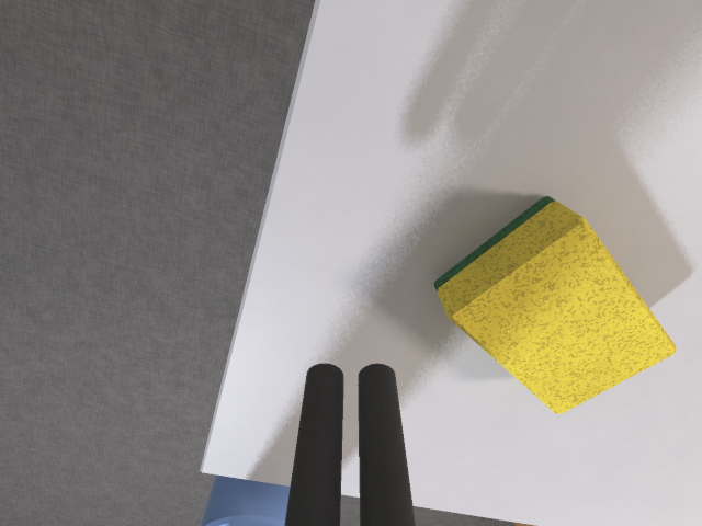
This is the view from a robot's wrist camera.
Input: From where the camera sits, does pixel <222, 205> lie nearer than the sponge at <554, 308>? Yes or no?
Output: no
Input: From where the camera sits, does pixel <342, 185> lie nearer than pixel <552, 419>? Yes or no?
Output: yes
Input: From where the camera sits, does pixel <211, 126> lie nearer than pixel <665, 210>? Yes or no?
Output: no
